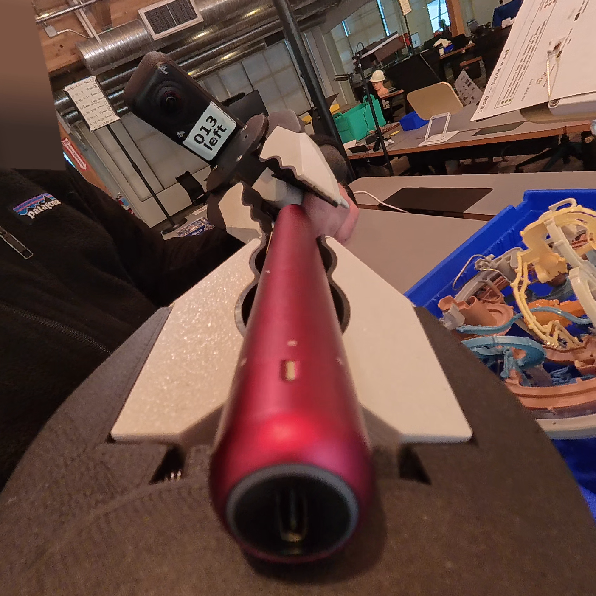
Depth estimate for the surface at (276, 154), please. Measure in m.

0.210 m

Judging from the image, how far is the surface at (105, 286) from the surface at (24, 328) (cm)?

9.8 cm

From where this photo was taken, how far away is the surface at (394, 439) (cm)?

6.6 cm

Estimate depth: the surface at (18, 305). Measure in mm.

258 mm

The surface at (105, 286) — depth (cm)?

34.0 cm

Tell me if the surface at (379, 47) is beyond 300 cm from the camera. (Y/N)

N

